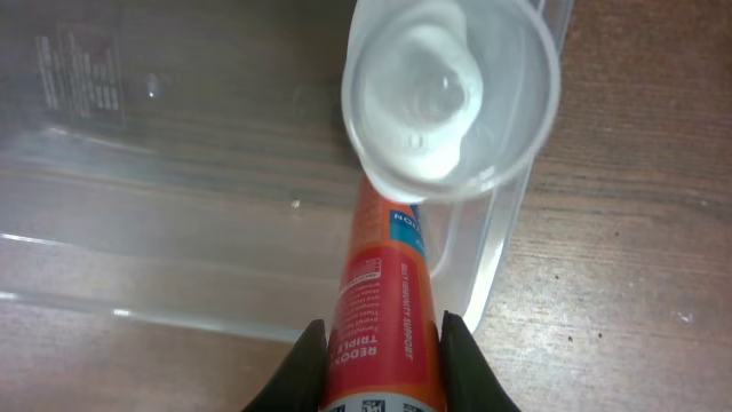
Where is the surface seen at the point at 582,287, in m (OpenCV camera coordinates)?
(0.131, 0.050, 0.220)

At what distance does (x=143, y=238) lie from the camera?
228mm

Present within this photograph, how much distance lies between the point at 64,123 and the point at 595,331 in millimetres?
336

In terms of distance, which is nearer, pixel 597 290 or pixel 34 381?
pixel 597 290

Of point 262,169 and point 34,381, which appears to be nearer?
point 262,169

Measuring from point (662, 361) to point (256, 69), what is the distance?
0.301 metres

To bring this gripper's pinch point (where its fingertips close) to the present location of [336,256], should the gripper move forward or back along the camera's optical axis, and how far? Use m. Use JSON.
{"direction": "forward", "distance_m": 0.129}

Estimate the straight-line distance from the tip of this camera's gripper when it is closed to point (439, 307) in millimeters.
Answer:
146

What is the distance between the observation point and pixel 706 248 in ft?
0.681

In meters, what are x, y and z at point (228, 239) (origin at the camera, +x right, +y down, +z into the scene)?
(-0.081, 0.021, 0.224)

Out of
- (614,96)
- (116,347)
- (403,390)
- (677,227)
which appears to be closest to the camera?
(403,390)

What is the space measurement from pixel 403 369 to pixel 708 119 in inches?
8.53

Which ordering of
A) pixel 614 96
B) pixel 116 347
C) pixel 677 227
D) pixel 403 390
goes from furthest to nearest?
pixel 116 347 → pixel 677 227 → pixel 614 96 → pixel 403 390

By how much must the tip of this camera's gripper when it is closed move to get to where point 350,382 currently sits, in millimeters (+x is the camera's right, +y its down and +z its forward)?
(-2, -3, -28)

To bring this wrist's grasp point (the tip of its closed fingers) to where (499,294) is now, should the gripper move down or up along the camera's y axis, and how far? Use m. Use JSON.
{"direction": "down", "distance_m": 0.020}

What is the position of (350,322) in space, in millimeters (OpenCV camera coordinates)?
(-3, 25, 78)

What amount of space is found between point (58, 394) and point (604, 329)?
1.277 feet

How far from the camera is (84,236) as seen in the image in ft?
0.754

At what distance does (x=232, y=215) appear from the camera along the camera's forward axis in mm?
219

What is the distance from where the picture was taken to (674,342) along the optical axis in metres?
0.229

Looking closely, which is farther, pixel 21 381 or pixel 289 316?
pixel 21 381

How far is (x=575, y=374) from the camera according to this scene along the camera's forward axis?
0.791 feet

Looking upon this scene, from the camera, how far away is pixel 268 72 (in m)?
0.190

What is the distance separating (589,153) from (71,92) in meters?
0.279

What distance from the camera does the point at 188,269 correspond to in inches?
9.18

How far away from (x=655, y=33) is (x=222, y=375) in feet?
1.066

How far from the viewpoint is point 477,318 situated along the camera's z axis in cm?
23.1
